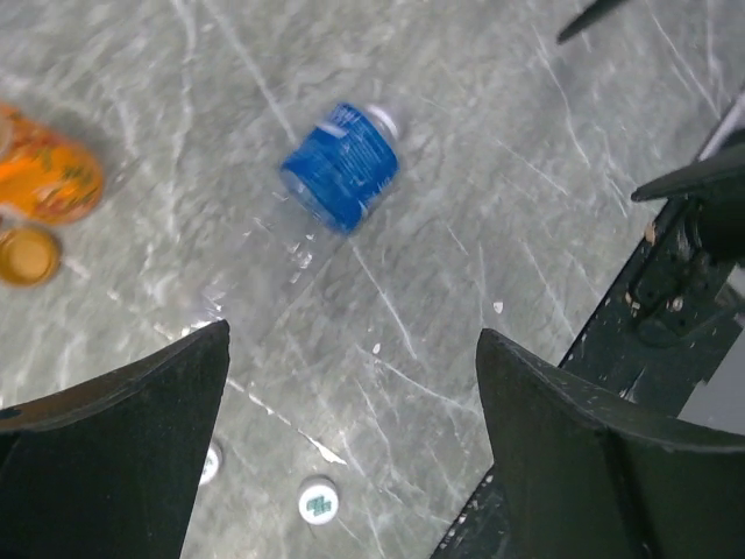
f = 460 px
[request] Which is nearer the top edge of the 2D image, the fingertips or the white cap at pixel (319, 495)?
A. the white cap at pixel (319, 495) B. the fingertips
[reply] B.
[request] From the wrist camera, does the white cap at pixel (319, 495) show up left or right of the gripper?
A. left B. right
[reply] A.
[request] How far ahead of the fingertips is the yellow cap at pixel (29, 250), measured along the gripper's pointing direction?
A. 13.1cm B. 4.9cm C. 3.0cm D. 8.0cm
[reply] A.
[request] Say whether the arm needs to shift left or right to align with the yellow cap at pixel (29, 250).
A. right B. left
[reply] B.
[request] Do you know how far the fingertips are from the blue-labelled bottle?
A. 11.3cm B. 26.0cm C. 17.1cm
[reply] C.
